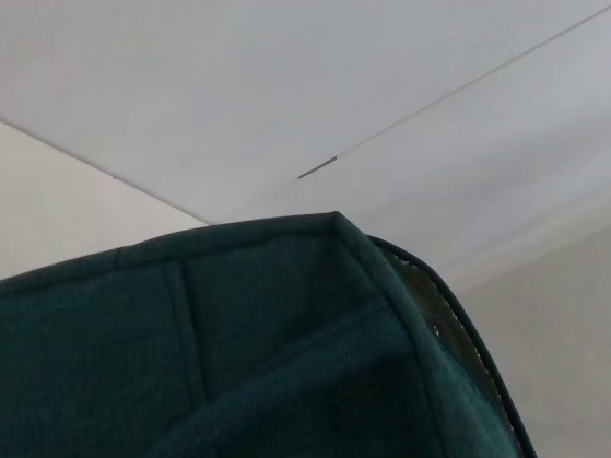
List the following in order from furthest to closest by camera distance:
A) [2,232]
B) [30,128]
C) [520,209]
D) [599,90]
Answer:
[520,209], [599,90], [30,128], [2,232]

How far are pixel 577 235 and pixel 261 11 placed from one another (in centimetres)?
129.4

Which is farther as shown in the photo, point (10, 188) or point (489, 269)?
point (489, 269)

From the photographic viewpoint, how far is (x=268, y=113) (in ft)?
1.731

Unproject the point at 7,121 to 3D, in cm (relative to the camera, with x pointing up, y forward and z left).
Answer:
(6.7, 42.0, 18.8)

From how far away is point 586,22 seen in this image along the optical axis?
59.6 centimetres

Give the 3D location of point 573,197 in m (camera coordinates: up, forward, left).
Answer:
(0.055, 1.163, -0.462)

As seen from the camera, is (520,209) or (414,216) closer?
(414,216)

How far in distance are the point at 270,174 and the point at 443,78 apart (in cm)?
17.9

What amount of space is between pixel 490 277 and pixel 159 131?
1234 millimetres

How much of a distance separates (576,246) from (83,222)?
1.359 m

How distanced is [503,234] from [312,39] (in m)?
0.859

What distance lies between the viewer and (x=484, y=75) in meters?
0.615

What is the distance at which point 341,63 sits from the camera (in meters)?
0.503

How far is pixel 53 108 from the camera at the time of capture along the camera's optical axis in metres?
0.426

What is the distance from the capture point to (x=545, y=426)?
62.50 inches

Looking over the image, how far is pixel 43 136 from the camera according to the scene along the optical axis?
447 millimetres

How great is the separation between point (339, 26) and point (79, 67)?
0.574 ft

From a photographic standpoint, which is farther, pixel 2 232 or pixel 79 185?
pixel 79 185

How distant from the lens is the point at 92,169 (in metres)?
0.502

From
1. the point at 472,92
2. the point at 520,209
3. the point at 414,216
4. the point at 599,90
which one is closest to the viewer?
the point at 472,92

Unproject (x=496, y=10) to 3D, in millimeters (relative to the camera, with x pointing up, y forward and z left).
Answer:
(169, 519, -147)

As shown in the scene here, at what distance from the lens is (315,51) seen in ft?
1.564
